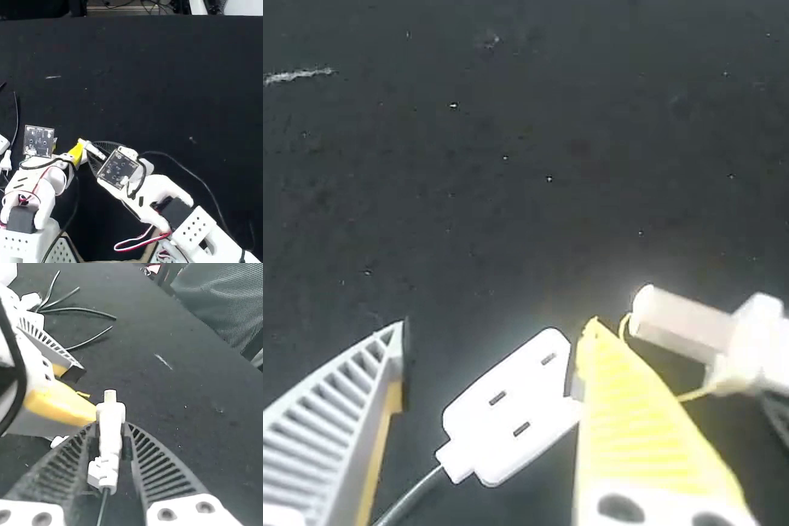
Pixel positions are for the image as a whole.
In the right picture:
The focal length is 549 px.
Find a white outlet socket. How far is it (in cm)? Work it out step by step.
Location: (511, 407)
Edges: (443, 467), (566, 373)
Span in the image = √((566 - 443)² + (467 - 373)²) = 155 px
Actual span ≈ 4.9 cm
Depth = focal length · actual span / span in the image = 549 · 4.9 / 155 = 17.4 cm
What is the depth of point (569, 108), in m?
0.27
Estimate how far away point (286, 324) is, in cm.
20.7
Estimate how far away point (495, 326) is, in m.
0.21
